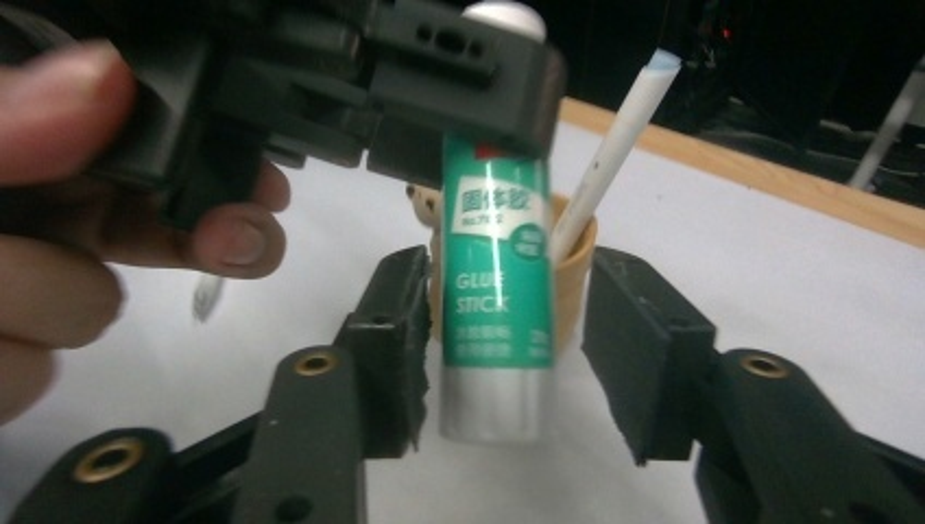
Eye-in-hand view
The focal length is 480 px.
* **estimated depth of the glue stick:** 7.6 cm
* **estimated width of the glue stick:** 1.8 cm
* **the glue stick actual length:** 4.8 cm
